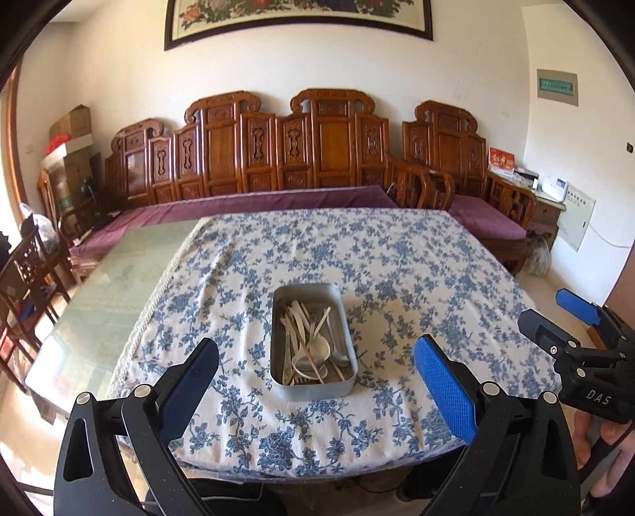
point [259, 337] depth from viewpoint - 421 mm
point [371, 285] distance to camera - 533 mm
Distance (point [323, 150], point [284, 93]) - 459 mm
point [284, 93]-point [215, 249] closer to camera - Point [215, 249]
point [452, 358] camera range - 368 mm
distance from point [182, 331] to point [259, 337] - 163 mm
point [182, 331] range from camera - 422 mm
